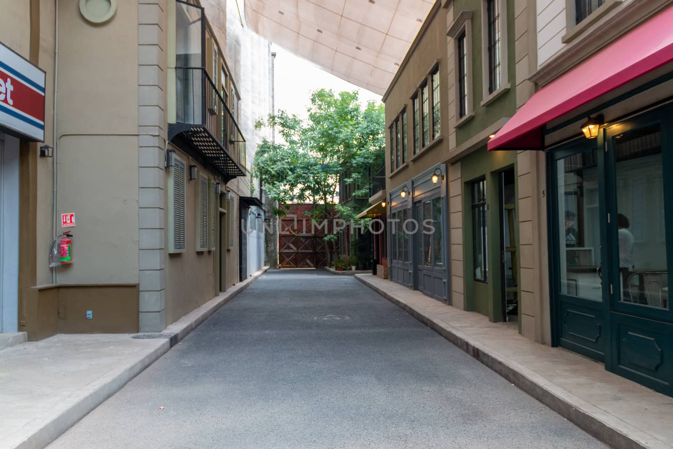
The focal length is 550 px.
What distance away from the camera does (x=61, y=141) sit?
28.6 ft

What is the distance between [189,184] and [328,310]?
4261 mm

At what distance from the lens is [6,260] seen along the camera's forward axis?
784 centimetres

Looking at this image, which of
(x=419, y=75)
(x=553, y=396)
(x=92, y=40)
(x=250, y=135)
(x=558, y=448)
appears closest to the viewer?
(x=558, y=448)

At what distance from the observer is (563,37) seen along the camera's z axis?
655 cm

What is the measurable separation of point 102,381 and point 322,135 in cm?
2562

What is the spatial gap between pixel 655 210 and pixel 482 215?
5615 mm

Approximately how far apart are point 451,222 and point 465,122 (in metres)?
2.36

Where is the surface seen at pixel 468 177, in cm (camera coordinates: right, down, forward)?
(266, -94, 1103)

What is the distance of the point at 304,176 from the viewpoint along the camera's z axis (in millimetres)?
31438

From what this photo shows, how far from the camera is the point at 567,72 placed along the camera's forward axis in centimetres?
661

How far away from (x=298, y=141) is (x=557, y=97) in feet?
88.5

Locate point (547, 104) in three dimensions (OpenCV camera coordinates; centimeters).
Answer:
(239, -135, 620)

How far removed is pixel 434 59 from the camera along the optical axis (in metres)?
13.7

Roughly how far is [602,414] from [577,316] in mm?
2495

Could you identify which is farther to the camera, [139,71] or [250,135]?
[250,135]

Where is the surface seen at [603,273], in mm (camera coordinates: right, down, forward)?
(2838, 523, 5824)

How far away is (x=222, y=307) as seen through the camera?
538 inches

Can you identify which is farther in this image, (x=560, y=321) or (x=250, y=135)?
(x=250, y=135)

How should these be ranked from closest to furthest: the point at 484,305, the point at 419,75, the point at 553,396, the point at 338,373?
the point at 553,396
the point at 338,373
the point at 484,305
the point at 419,75

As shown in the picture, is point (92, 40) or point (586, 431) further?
point (92, 40)

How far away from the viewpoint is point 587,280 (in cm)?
643

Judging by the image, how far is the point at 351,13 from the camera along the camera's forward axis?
24.0 meters
